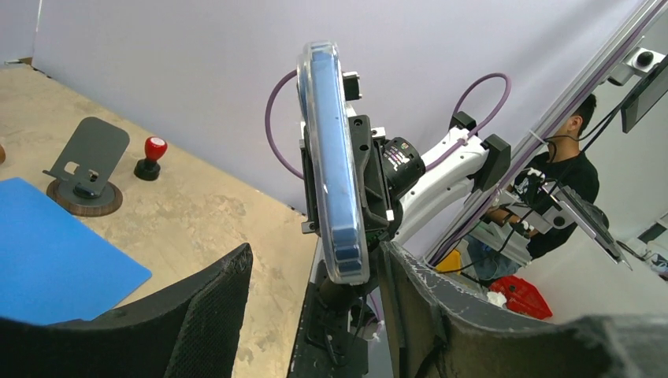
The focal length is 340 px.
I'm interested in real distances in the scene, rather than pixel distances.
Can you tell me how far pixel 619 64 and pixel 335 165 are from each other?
813 millimetres

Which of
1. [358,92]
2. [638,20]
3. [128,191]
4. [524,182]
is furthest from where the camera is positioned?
[524,182]

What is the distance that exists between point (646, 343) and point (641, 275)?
309.8 centimetres

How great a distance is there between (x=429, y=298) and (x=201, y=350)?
6.3cm

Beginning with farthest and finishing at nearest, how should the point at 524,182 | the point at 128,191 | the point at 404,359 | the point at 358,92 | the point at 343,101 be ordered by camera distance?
the point at 524,182, the point at 128,191, the point at 358,92, the point at 404,359, the point at 343,101

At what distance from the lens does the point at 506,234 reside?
135.1 cm

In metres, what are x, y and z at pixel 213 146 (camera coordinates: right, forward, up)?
(-0.299, 0.803, 0.108)

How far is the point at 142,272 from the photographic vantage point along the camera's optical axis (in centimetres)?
46.1

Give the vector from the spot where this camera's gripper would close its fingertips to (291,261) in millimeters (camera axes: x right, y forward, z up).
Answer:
(-84, 500, -108)

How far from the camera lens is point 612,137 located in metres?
2.33

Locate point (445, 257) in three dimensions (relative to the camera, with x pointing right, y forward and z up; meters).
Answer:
(0.274, 0.870, -0.167)

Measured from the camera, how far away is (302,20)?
672mm

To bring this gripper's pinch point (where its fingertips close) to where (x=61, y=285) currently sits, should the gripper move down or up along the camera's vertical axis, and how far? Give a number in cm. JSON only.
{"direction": "down", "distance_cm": 8.3}

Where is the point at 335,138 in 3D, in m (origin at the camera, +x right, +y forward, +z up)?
(-0.001, 0.087, 0.014)

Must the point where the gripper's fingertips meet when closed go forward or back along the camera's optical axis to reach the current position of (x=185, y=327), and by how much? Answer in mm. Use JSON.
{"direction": "back", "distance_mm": 67}

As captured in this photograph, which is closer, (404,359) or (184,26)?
(404,359)

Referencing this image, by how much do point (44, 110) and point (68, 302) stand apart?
433mm

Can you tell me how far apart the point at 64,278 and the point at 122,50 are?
54.3 cm

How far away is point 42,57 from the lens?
2.442 ft

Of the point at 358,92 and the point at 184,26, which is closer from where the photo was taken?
the point at 358,92

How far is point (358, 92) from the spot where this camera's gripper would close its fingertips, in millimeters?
219

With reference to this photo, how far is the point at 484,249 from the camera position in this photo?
1365 millimetres

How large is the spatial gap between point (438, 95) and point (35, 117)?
2.487 feet

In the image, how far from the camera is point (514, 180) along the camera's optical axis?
81.0cm

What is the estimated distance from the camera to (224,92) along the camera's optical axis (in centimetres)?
74.7

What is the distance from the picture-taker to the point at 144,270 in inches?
18.30

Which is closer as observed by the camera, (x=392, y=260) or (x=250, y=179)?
(x=392, y=260)
